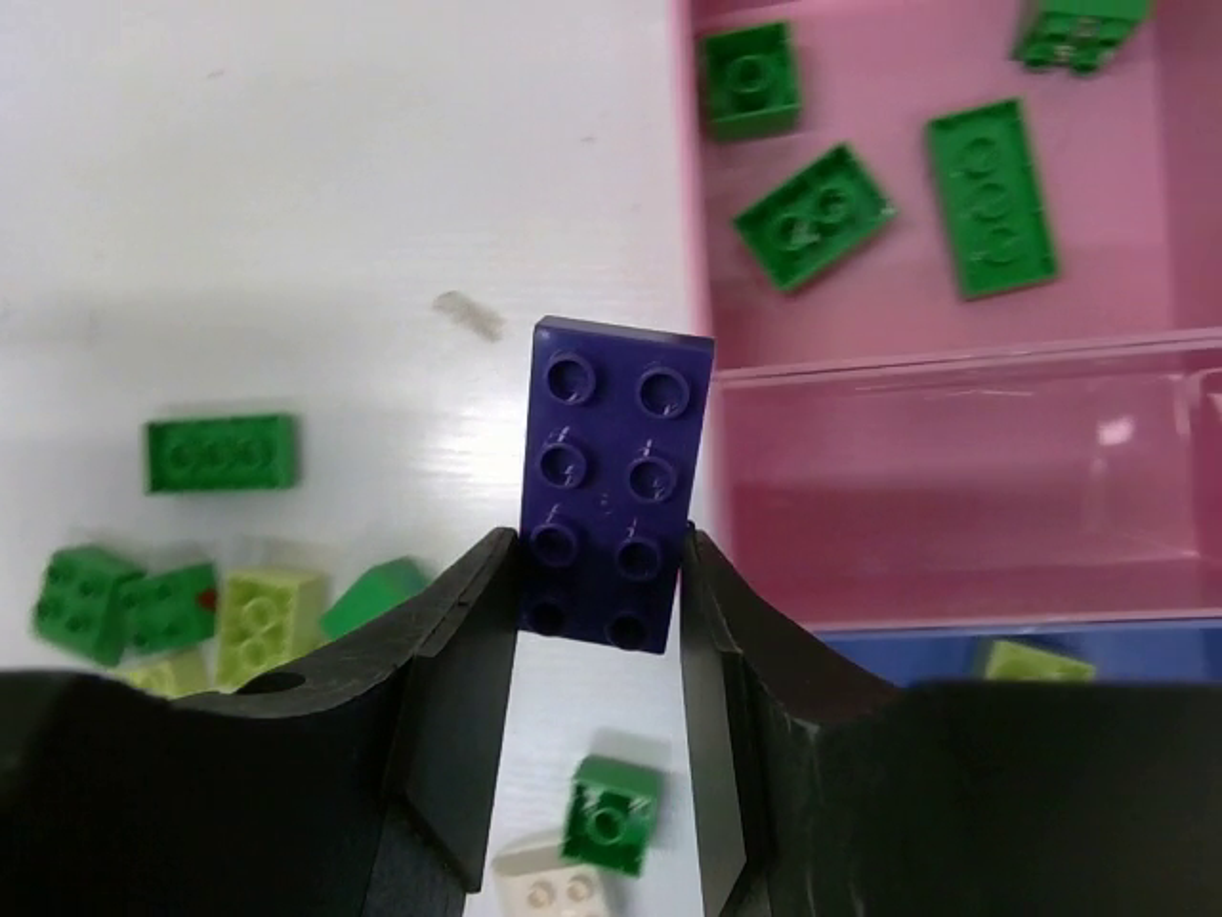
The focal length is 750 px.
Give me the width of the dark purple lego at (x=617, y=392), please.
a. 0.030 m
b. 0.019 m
a
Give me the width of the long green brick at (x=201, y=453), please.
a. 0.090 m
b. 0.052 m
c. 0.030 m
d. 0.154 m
c
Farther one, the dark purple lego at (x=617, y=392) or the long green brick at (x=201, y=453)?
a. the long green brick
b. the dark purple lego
a
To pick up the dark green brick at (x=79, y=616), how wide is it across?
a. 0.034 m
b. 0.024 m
a
